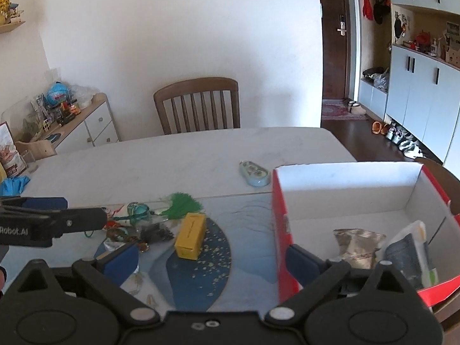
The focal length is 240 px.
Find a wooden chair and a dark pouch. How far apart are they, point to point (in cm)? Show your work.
Wooden chair: pixel (198, 105), depth ≈ 125.5 cm
Dark pouch: pixel (408, 257), depth ≈ 24.1 cm
Gap in the image plane ≈ 68.0 cm
Depth gap = 125.5 − 24.1 = 101.4 cm
Straight-line distance = √(gap in the image plane² + depth gap²) = √(68.0² + 101.4²) = 122.1 cm
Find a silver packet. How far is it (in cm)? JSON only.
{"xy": [357, 244], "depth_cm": 27.5}
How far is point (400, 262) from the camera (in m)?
0.249
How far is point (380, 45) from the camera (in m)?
1.970
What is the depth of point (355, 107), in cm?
239.2
